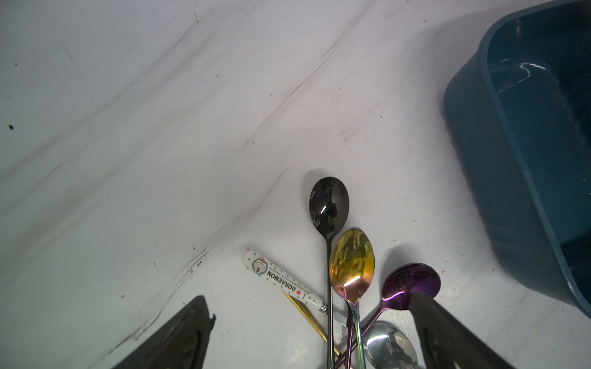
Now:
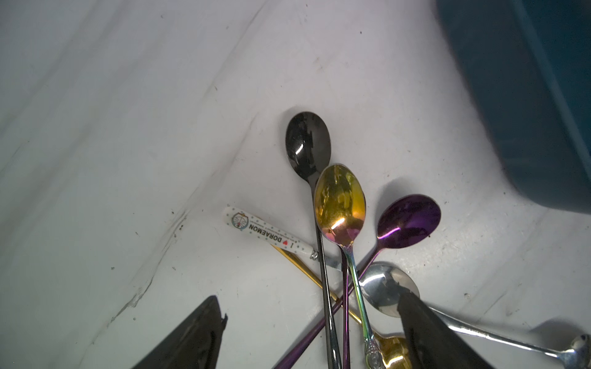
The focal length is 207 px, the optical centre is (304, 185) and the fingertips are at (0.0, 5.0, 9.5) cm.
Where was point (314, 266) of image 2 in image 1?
[321, 319]
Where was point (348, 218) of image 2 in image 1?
[360, 279]
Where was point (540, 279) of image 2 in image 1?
[524, 355]
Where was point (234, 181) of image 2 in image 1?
[257, 226]
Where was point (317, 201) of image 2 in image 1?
[334, 260]
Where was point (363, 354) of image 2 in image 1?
out of view
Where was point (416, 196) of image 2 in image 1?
[420, 265]
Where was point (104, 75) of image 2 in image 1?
[155, 116]
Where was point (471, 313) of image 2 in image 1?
out of view
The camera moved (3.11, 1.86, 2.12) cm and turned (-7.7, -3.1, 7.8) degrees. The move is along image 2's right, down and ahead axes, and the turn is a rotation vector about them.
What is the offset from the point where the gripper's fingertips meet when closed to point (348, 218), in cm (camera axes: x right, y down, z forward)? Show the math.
Match in image 1: (360, 279)
Lens distortion: small
With the camera's turn undone = (360, 279) rotated by (7.7, 3.1, -7.8) degrees = (379, 240)
Shift in x = 379 - 348 = 31 px
Pixels from centre = 379 - 304 = 75 px
Depth = (focal length * move right - pixels from centre * move ahead) / shift = (207 * 3.11 - 75 * 2.12) / 31 = (643.77 - 159) / 31 = 484.77 / 31 = 15.6 cm
Right of the camera ≈ 3.3 cm
Down from the camera ≈ 2.3 cm
Offset = (right, down, depth) - fingertips = (3.3, 2.3, 15.6) - (0.0, 5.0, 9.5) = (3.3, -2.7, 6.1) cm
Between the fingers? no
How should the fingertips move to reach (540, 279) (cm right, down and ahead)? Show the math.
Match in image 1: (524, 355)
Lens distortion: small, but non-square pixels can throw off triangulation
Estimated depth ≈ 18.4 cm
Right of the camera ≈ 21.0 cm
Down from the camera ≈ 7.9 cm
Offset = (right, down, depth) - fingertips = (21.0, 7.9, 18.4) - (0.0, 5.0, 9.5) = (21.0, 2.9, 8.9) cm
Between the fingers? no
